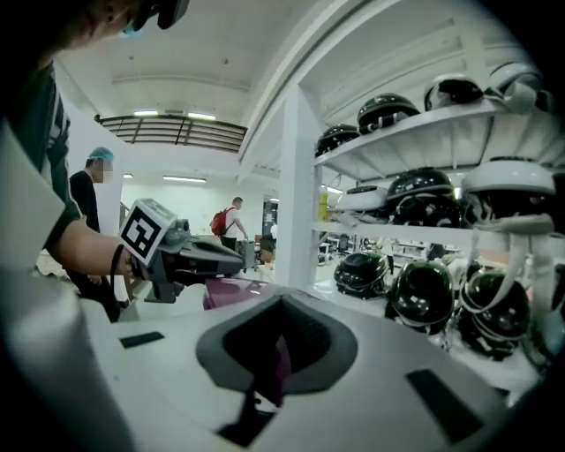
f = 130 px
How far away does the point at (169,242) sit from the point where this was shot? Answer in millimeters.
Roughly 154 millimeters
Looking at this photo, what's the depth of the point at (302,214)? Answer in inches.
Roughly 33.8 inches
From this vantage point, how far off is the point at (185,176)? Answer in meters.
Roughly 3.216 meters
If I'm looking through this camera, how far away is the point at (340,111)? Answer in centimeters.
Roughly 126.9 centimeters
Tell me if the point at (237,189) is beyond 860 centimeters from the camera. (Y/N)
N
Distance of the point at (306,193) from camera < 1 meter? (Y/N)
Y
